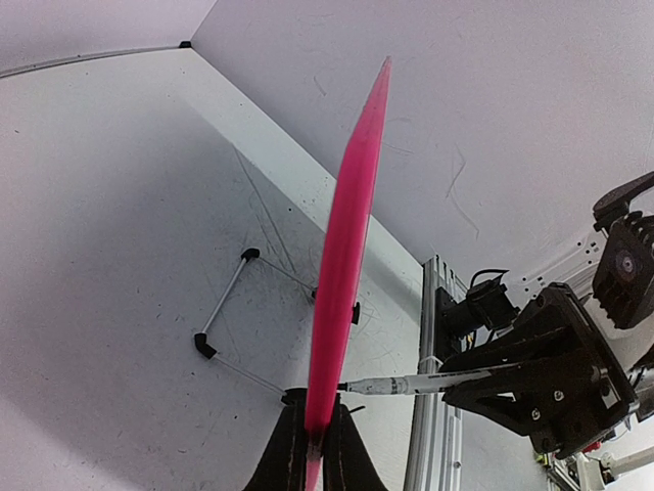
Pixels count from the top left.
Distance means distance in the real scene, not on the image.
Operator: Quick check: how far is point (x=48, y=109) from point (x=314, y=129)?
Robot: approx. 50.8cm
Operator: Quick check: how far is point (x=138, y=383) from point (x=284, y=222)?
Robot: approx. 31.4cm
Operator: Quick check: how far is point (x=77, y=422) from point (x=31, y=228)?
Robot: approx. 17.2cm
Operator: Looking at this photo, is point (x=31, y=228) farther from the camera than point (x=48, y=109)?
Robot: no
Operator: Is it the case that point (x=284, y=222) is closer to the camera than point (x=138, y=383)?
Robot: no
Operator: Point (x=77, y=422) or point (x=314, y=129): which one is nearer the camera?
Robot: point (x=77, y=422)
Operator: More than 30cm between the camera and point (x=538, y=38)?
Robot: yes
